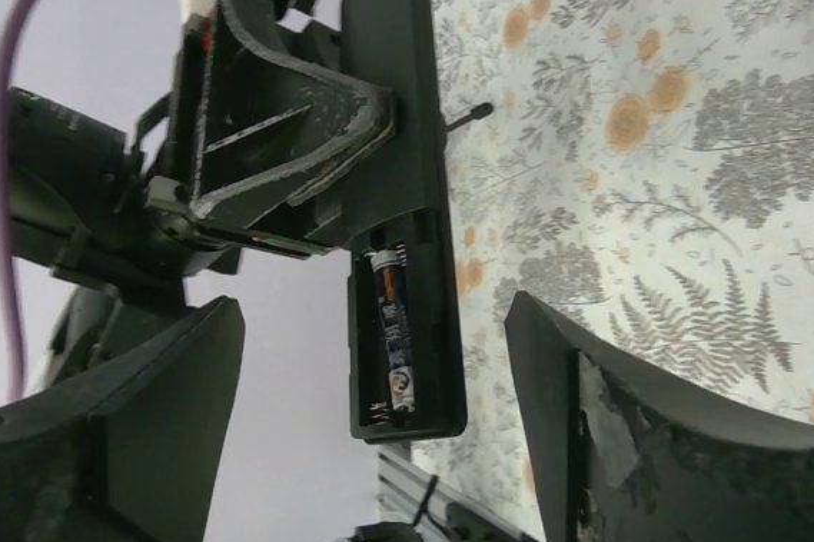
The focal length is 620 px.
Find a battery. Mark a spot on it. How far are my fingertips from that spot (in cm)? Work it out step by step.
Where the fingertips would meet: at (374, 310), depth: about 14.9 cm
Battery: at (386, 259), depth: about 16.6 cm
Ahead = object depth - fingertip depth = 16.6 - 14.9 = 1.7 cm
Right of the fingertips: about 0.3 cm
Down from the fingertips: about -1.2 cm
Straight-line distance = sqrt(ahead^2 + right^2 + down^2) = sqrt(1.7^2 + 0.3^2 + (-1.2)^2) = 2.1 cm
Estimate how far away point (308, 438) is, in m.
0.831
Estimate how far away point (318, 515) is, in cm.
82.9
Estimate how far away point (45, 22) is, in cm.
74.1
